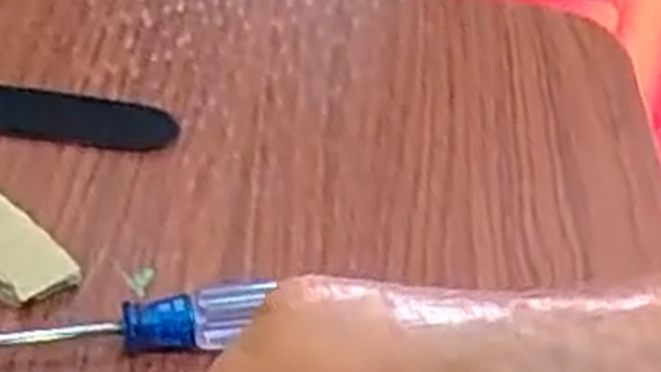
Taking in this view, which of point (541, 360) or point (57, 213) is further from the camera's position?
point (57, 213)

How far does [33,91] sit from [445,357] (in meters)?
0.19

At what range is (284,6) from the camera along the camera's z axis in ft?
1.25

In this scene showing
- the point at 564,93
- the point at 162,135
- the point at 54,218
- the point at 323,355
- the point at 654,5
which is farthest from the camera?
the point at 654,5

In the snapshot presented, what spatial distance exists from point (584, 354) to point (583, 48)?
22.9 centimetres

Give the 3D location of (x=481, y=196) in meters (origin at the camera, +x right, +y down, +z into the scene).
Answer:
(0.039, 0.003, 0.317)

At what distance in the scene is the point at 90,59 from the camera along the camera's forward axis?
0.35 metres

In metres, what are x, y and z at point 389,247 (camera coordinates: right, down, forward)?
(0.015, 0.016, 0.300)

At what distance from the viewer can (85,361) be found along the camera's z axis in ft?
0.84

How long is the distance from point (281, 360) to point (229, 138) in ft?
0.54

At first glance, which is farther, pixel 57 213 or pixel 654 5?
pixel 654 5

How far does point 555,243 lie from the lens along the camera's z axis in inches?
12.08

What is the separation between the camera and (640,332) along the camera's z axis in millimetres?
168

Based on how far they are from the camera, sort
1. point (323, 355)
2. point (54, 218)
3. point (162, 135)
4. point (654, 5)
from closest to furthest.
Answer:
point (323, 355) < point (54, 218) < point (162, 135) < point (654, 5)

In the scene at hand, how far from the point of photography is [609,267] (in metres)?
0.30

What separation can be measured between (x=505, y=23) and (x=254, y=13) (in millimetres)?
80

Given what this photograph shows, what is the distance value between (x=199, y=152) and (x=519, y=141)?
3.54 inches

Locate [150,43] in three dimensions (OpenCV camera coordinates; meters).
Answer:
(-0.054, -0.043, 0.357)

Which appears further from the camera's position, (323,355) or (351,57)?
(351,57)

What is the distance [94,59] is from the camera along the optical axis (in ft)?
1.14

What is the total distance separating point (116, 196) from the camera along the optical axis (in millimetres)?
298

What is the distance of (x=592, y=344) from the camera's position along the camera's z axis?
0.549ft

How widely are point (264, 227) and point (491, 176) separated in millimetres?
66
